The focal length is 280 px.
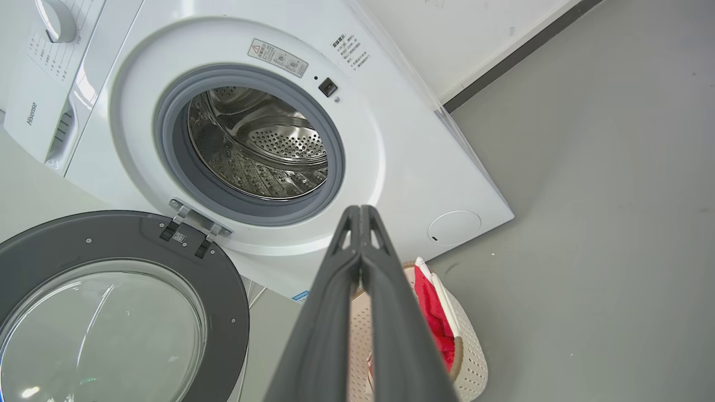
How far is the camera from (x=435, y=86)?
972 mm

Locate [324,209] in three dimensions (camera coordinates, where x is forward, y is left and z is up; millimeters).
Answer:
(587, 64, -22)

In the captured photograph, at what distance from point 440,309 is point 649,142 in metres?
0.512

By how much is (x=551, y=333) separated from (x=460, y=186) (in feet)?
0.950

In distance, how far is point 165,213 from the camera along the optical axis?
1.914 feet

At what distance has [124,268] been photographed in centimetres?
48.4

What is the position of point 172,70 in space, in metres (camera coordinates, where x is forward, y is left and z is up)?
(0.407, 0.273, 0.193)

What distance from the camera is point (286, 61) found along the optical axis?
1.309 ft

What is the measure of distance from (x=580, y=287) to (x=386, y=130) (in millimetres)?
423

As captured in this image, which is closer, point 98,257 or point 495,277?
point 98,257

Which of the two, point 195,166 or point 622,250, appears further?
point 195,166

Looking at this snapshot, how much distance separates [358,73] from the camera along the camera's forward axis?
0.390 metres

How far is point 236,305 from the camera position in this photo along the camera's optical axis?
0.594 metres

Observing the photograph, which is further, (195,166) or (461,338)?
(195,166)

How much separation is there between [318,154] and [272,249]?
0.376m

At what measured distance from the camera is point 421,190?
20.82 inches

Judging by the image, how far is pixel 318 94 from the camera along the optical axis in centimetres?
43.1

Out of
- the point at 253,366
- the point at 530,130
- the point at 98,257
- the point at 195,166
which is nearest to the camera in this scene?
the point at 98,257

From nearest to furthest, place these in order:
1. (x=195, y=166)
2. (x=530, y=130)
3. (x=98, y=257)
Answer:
(x=98, y=257) → (x=195, y=166) → (x=530, y=130)

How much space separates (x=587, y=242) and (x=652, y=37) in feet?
1.838

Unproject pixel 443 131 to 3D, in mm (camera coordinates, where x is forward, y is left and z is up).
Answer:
(447, -145, 110)

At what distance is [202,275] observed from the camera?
56.4cm

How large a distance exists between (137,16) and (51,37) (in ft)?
0.450
